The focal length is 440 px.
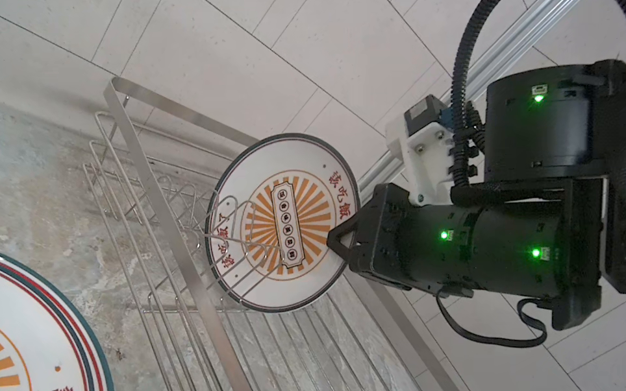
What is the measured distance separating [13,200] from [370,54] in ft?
1.731

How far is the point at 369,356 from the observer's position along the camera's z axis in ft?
2.053

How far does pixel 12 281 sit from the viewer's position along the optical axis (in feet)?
0.845

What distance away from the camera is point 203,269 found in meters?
0.479

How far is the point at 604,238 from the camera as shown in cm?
28.0

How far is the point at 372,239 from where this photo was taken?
342 mm

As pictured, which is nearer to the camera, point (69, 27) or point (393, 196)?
point (393, 196)

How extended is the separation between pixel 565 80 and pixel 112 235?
0.367 metres

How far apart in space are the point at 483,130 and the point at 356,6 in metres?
0.373

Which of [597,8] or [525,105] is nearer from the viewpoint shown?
[525,105]

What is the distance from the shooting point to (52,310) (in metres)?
0.264

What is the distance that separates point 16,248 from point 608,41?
2.741 ft

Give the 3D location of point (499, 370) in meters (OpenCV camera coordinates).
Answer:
(0.278, 0.256, 0.712)

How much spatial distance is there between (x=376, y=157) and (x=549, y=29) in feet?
1.021

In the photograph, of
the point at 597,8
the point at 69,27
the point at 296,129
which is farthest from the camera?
the point at 597,8

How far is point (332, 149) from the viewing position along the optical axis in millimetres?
465

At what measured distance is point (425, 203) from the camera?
367 millimetres

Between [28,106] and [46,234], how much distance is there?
20.0cm

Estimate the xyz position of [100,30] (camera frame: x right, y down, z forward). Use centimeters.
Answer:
(-23.4, -16.9, 46.3)

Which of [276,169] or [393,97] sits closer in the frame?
[276,169]

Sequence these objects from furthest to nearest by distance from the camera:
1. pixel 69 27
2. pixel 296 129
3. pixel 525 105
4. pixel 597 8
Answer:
pixel 597 8, pixel 296 129, pixel 69 27, pixel 525 105

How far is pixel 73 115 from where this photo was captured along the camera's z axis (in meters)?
0.498

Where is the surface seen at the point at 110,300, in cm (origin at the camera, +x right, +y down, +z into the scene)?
(-17.7, 8.6, 34.7)
